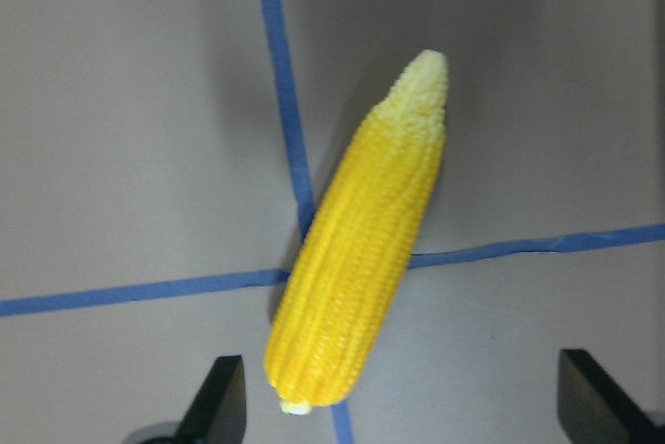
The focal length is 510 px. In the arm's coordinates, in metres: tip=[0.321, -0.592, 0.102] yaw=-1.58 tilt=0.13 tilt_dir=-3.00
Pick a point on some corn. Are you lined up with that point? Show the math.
Corn: pixel (360, 244)
Going straight down, the gripper lands at: (381, 261)
Gap right in the picture ≈ -0.010 m
Gap up in the picture ≈ 0.008 m
Picture right, in the arm's axes = (cos(yaw), sin(yaw)) = (cos(-1.58), sin(-1.58)) = (-0.009, -1.000)
Picture up, in the arm's axes = (-sin(yaw), cos(yaw)) = (1.000, -0.009)
Move = gap right × picture right + gap up × picture up = -0.010 × (-0.009, -1.000) + 0.008 × (1.000, -0.009) = (0.008, 0.010) m
Goal = tip + move = (0.321, -0.592) + (0.008, 0.010) = (0.329, -0.582) m
Length of the move = √(0.008² + 0.010²) = 0.013 m
Lined up (within 0.02 m)? 0.013 < 0.02, so yes
